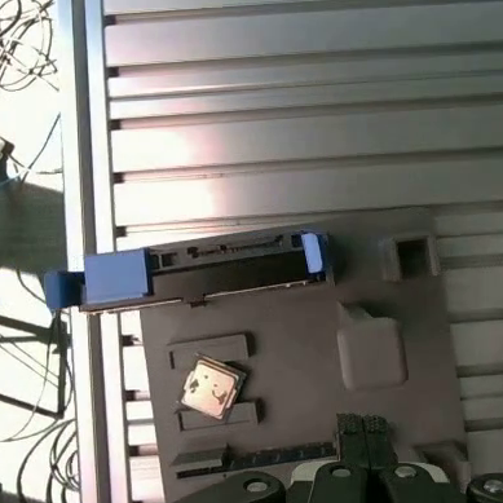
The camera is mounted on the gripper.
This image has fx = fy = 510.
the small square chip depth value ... 35.0 centimeters
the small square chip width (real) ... 3.5 centimeters
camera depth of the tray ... 36.4 centimeters
